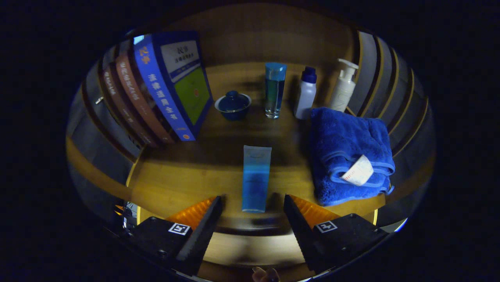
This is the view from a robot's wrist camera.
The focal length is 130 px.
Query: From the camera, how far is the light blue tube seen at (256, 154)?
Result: 8.2 in
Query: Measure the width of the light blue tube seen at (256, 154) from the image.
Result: 1.4 in
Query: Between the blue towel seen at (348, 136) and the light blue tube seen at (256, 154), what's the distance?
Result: 5.8 in
